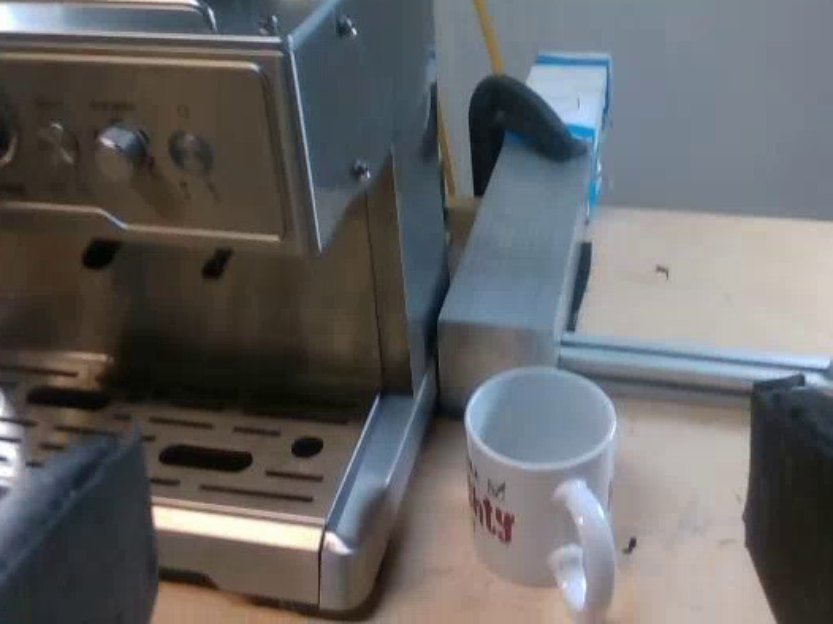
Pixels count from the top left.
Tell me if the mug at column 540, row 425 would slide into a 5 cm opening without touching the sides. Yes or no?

No

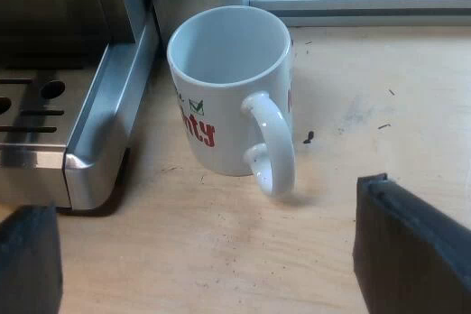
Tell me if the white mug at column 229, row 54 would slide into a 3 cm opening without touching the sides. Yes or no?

No

